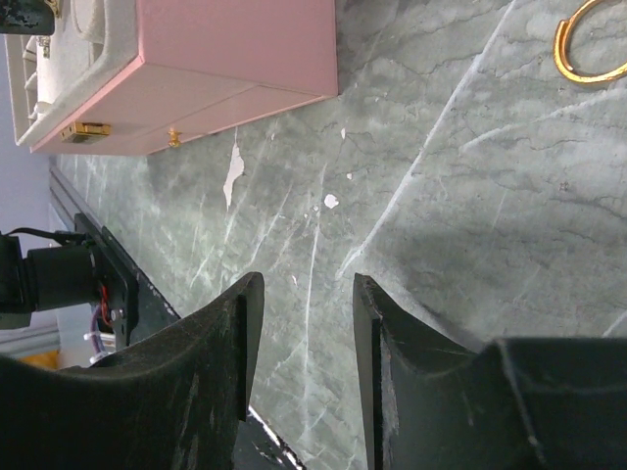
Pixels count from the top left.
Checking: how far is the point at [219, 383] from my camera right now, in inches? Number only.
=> 3.6
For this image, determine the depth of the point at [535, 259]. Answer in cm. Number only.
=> 11.8
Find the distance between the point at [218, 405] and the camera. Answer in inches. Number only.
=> 3.5
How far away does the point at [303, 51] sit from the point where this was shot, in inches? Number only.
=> 6.3
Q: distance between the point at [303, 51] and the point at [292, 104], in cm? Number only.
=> 2.6
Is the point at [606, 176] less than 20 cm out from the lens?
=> Yes.
